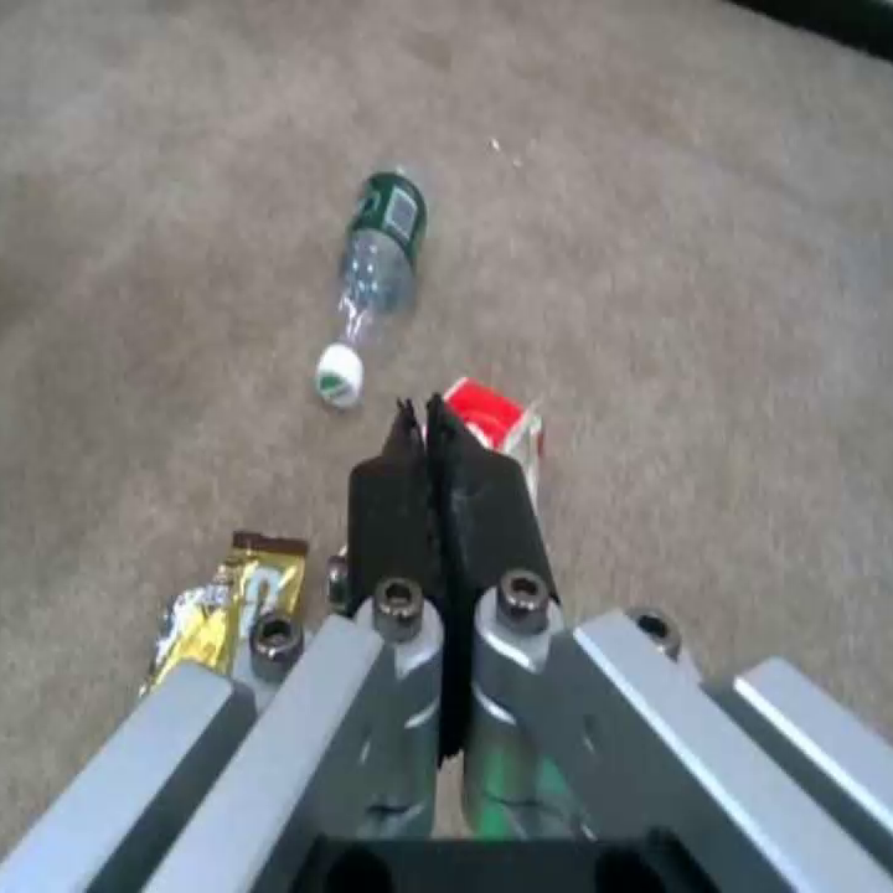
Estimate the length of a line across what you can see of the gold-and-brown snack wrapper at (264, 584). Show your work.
Real size ≈ 3.8 cm
Edges: (238, 584), (302, 584)
Size in pixels = 302 - 238 = 64 px
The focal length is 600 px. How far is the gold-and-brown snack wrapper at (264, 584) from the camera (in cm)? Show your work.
Depth = focal length × real size / size in pixels = 600 × 3.8 / 64 = 35.6 cm
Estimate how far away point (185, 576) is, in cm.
36.4
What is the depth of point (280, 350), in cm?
45.9
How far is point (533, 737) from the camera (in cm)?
8.9
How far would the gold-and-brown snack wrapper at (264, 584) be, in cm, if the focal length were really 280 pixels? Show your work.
Depth = focal length × real size / size in pixels = 280 × 3.8 / 64 = 16.6 cm
